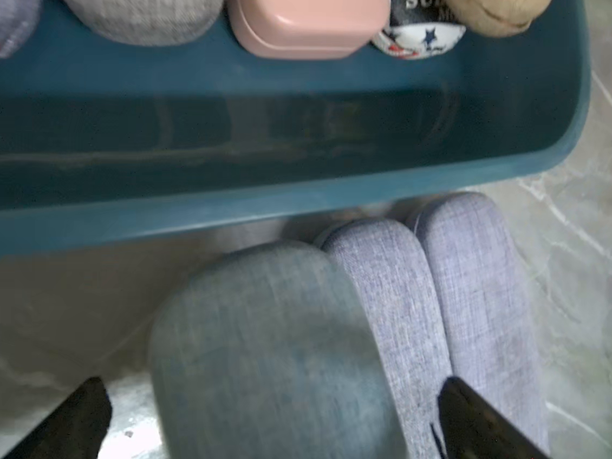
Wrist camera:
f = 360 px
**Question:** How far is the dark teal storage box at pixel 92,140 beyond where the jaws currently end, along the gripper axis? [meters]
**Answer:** 0.066

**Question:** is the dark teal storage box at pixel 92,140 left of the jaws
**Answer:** yes

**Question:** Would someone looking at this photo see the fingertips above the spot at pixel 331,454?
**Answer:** yes

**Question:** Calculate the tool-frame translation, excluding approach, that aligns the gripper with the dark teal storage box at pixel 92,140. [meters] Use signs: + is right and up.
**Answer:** (-0.066, 0.044)

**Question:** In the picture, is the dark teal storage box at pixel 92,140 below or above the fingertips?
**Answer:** above

